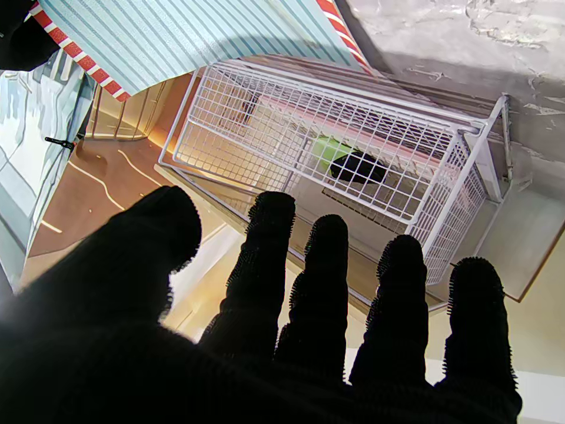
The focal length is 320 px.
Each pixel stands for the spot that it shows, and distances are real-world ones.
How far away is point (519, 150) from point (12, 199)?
1922 millimetres

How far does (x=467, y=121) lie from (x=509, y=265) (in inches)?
10.66

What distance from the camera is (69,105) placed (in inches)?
54.92

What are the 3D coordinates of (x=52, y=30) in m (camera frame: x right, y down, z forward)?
(-0.258, -0.204, 0.383)

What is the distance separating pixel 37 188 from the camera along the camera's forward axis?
4.629 feet

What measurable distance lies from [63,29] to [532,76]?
45.5cm

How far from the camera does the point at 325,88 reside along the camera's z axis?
0.971ft

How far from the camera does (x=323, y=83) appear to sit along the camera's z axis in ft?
0.955

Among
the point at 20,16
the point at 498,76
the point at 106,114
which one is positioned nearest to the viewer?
the point at 498,76

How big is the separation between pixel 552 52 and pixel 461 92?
0.084 m

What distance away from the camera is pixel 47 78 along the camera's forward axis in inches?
63.03

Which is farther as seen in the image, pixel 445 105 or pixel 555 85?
pixel 445 105

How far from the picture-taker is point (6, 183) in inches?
64.56

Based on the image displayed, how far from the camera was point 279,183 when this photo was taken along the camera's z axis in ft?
2.076

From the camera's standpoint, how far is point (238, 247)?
2.143 ft

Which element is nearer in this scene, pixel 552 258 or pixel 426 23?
pixel 426 23

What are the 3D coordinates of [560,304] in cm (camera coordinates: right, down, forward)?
(33.2, 11.0, 35.3)

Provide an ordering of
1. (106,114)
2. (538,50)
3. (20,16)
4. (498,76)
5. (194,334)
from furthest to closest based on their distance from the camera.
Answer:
1. (106,114)
2. (194,334)
3. (20,16)
4. (498,76)
5. (538,50)

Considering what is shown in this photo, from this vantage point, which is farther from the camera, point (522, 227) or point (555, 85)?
point (522, 227)

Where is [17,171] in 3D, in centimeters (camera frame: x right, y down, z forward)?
(-122.8, -18.9, 158.7)

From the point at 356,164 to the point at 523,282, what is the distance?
0.836 feet

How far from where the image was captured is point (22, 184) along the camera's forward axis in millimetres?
1518

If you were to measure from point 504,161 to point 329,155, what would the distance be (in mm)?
193
